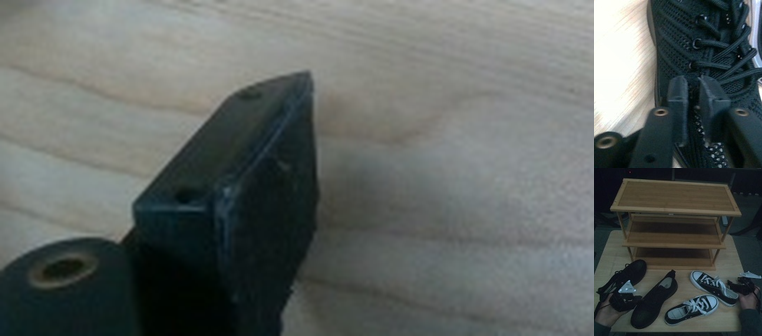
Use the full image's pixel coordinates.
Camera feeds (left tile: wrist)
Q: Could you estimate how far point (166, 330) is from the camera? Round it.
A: Roughly 7 cm from the viewpoint.
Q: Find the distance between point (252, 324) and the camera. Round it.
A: That's 7 cm.
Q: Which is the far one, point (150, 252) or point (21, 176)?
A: My answer is point (21, 176).
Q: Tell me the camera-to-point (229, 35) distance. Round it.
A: 13 cm or so.
